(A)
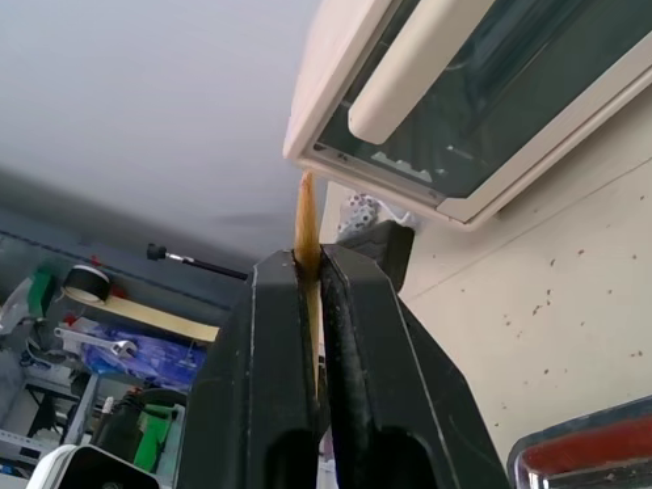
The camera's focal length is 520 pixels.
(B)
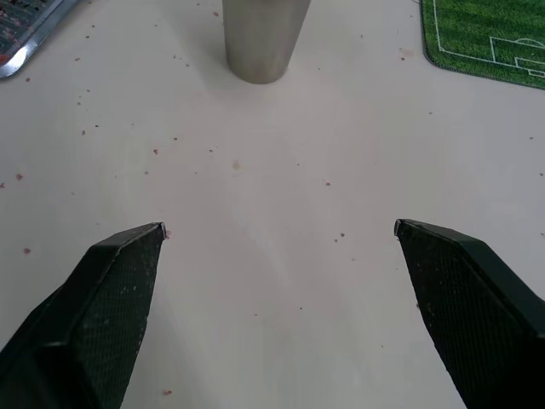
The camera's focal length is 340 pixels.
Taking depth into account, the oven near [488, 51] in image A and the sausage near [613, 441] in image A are 23 centimeters apart.
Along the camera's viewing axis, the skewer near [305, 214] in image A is 9 centimeters out.
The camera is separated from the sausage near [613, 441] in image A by 28 centimeters.
